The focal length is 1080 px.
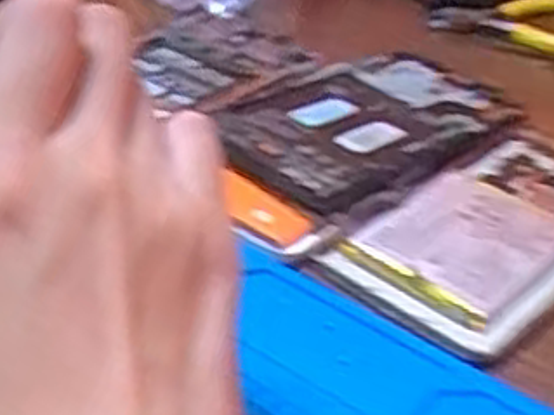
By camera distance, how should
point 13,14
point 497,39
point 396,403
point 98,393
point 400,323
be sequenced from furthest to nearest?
point 497,39 > point 400,323 > point 396,403 > point 13,14 > point 98,393

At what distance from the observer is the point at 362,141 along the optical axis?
43.7cm

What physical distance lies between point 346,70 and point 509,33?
13.5cm

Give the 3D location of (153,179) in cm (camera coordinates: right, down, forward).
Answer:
(-2.7, -0.6, 23.9)

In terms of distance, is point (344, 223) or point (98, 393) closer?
point (98, 393)

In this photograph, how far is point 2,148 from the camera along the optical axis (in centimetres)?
22.0

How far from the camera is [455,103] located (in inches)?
19.08

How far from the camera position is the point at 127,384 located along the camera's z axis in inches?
8.56

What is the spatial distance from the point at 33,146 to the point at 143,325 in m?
0.043

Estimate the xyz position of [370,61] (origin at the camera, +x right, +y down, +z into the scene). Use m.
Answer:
(0.043, -0.067, 0.496)

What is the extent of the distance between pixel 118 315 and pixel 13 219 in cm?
2.9

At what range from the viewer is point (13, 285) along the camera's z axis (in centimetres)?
21.6

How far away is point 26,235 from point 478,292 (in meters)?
0.206

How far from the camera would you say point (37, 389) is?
21.3 centimetres

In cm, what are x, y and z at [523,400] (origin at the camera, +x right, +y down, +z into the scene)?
(7.5, 5.8, 34.0)

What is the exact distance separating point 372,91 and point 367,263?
0.121m

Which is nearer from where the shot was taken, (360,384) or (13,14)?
(13,14)

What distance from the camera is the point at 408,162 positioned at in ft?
1.430

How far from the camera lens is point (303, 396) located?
32.9 centimetres

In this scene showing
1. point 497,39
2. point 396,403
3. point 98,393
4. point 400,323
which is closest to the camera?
point 98,393

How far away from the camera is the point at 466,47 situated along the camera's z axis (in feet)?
1.912

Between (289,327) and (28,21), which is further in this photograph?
(289,327)

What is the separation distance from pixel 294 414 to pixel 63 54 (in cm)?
13.9
